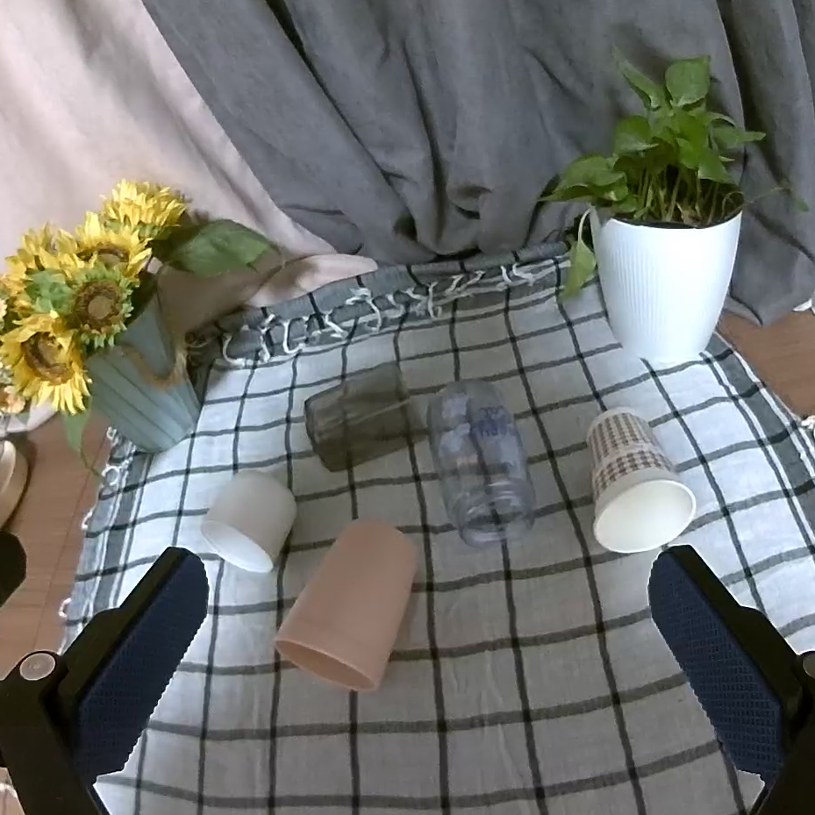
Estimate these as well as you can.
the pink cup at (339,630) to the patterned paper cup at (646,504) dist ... 213 millimetres
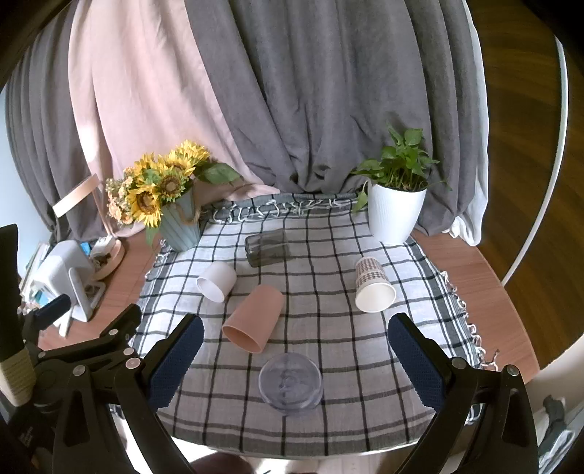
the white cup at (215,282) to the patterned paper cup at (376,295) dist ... 289 millimetres
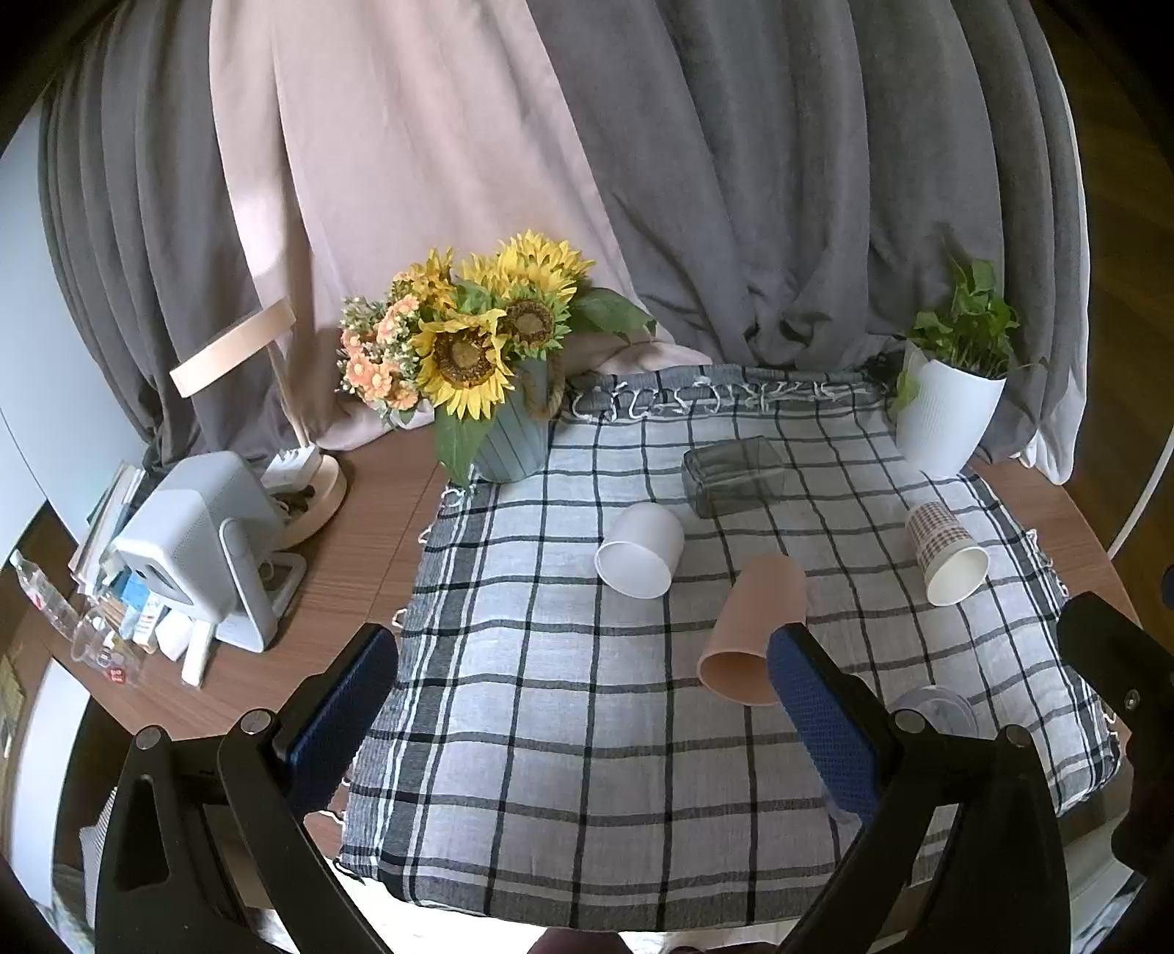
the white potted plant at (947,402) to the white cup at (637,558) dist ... 397 millimetres
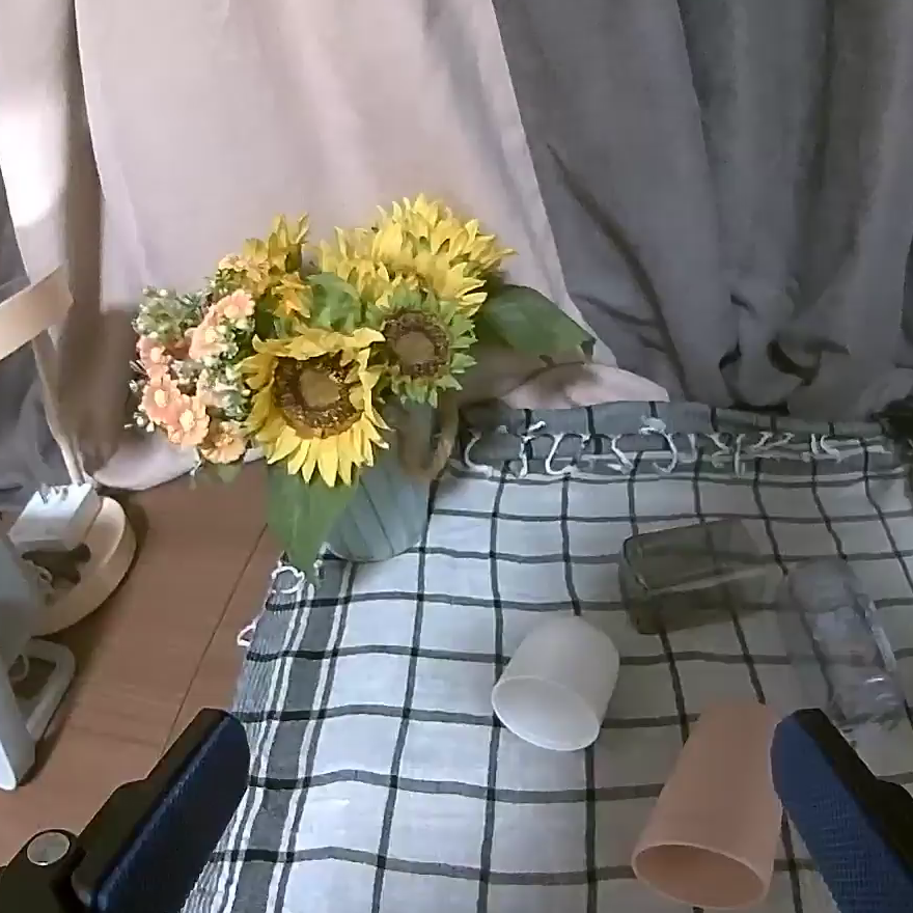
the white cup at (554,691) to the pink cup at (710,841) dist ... 125 millimetres
